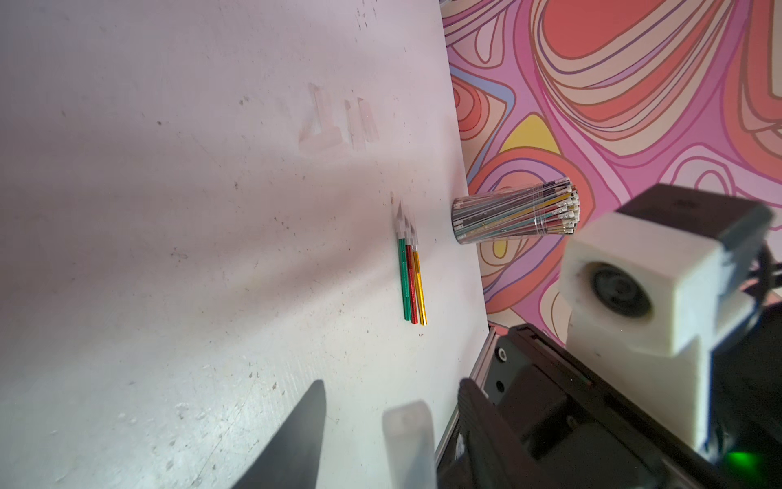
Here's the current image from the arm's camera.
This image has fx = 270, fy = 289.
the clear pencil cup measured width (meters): 0.078
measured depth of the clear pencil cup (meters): 0.410
